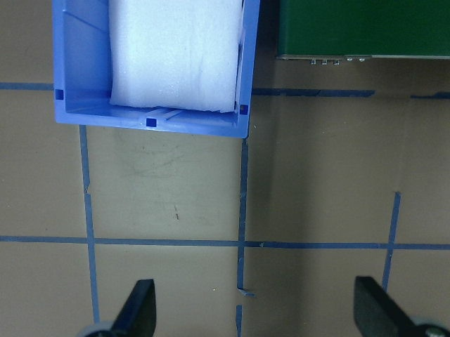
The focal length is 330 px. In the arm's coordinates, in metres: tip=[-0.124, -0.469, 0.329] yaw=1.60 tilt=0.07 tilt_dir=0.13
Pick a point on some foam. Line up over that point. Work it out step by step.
Foam: at (174, 47)
Spot straight below the gripper: (234, 166)
Error right in the image ≈ -0.076 m
Error up in the image ≈ 0.165 m
Image right, in the arm's axes = (cos(yaw), sin(yaw)) = (cos(1.60), sin(1.60)) = (-0.029, 1.000)
Image up, in the arm's axes = (-sin(yaw), cos(yaw)) = (-1.000, -0.029)
Move = error right · image right + error up · image up = -0.076 · (-0.029, 1.000) + 0.165 · (-1.000, -0.029) = (-0.163, -0.081) m
Goal = tip + move = (-0.124, -0.469) + (-0.163, -0.081) = (-0.287, -0.550) m
Distance to move = √((-0.163)² + (-0.081)²) = 0.182 m
Lined up before the move (within 0.02 m)? 0.182 ≥ 0.02, so no
